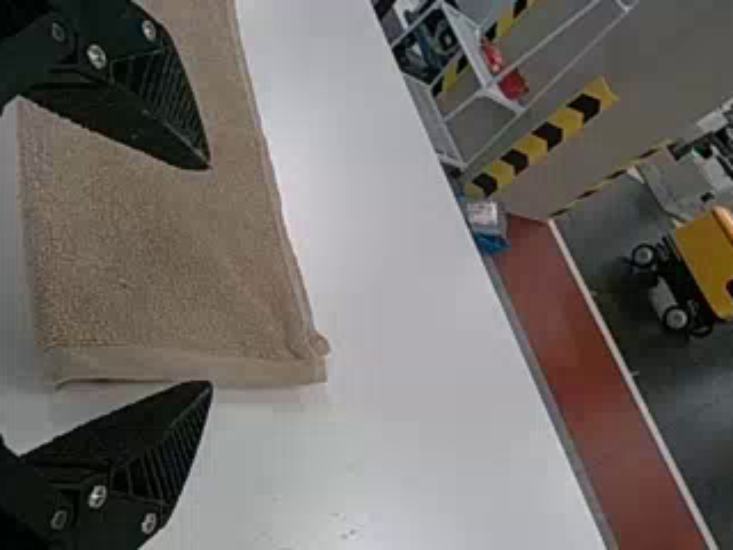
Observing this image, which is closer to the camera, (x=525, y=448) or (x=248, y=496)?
(x=248, y=496)

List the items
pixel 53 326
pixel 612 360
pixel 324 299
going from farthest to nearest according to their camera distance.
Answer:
pixel 612 360 → pixel 324 299 → pixel 53 326

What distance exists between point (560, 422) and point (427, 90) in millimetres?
1770

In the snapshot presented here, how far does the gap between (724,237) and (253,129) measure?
3859 mm

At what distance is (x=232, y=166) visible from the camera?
378 mm

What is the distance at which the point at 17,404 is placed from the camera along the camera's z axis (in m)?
0.226

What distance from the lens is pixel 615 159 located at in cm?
246.8

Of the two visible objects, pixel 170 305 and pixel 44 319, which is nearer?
pixel 44 319

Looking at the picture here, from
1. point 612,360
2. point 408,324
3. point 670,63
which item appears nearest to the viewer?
point 408,324

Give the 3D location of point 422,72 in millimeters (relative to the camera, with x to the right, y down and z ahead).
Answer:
(321, -1149, 2793)

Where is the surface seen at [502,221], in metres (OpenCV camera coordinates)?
(0.637, -0.251, 2.284)

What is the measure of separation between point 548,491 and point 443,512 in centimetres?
13.4

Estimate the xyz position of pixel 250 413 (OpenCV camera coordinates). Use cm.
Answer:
(-6.6, 8.0, 29.2)

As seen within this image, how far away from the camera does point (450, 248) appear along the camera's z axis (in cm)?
52.1

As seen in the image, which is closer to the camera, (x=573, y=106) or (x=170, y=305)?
(x=170, y=305)

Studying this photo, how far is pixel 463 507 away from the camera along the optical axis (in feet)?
1.167

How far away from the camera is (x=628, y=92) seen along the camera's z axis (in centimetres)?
198.6

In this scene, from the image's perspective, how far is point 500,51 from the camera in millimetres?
2354

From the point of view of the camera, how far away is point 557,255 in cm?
288.0

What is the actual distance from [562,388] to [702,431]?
1.573 meters

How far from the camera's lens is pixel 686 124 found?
7.719ft

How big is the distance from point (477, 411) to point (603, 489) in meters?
1.916

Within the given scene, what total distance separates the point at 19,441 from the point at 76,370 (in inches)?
1.40
